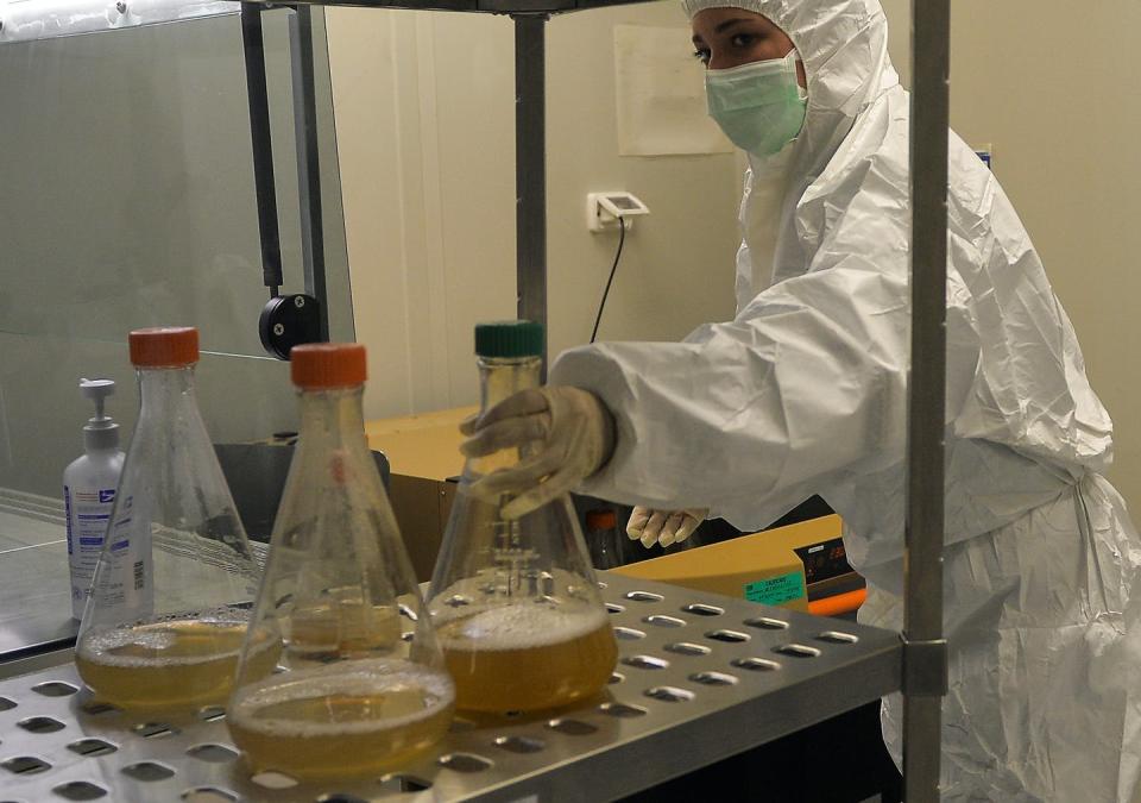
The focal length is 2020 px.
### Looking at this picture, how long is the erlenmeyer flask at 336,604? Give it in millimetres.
286 mm, roughly.

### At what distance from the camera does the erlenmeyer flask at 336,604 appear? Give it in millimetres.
The camera is 1348 mm from the erlenmeyer flask at 336,604.

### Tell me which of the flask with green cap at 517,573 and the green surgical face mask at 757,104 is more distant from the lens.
The green surgical face mask is further.

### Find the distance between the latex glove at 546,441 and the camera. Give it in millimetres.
The camera is 1415 mm from the latex glove at 546,441.

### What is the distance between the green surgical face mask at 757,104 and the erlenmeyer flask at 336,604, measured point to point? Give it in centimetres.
Best guess: 103.6 cm.

